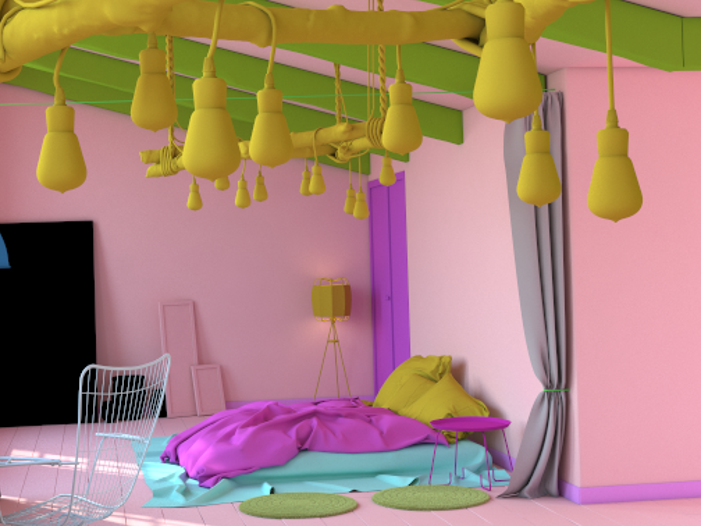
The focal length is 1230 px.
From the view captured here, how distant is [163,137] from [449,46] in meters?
5.98

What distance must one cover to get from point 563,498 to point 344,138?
3048mm

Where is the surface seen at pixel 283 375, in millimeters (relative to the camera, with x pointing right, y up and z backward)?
(-773, -1276, -14077)

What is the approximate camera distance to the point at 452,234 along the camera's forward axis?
36.3ft

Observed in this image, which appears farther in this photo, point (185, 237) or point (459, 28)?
point (185, 237)

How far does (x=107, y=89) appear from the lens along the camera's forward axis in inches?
533

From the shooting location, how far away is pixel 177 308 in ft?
45.0

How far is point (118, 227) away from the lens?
1370 centimetres

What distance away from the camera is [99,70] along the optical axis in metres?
11.8

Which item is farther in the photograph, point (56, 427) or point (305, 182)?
point (56, 427)

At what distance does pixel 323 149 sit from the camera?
340 inches

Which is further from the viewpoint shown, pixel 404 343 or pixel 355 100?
pixel 404 343

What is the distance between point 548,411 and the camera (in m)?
8.62

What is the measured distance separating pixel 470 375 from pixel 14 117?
6070 mm

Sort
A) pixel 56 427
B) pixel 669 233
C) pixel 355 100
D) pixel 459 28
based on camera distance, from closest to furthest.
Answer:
pixel 459 28 → pixel 669 233 → pixel 355 100 → pixel 56 427

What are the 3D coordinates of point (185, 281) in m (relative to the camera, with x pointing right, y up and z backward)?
(-1.86, -0.21, -13.85)

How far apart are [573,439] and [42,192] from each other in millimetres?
7318

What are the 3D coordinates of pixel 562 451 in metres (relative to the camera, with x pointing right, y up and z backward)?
(1.46, -1.30, -8.68)

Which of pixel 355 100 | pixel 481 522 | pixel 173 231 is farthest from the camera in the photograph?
pixel 173 231

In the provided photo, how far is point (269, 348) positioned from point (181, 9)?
11.5m

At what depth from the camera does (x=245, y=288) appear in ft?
45.9

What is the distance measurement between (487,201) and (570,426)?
7.52 feet

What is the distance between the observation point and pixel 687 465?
8.56 meters
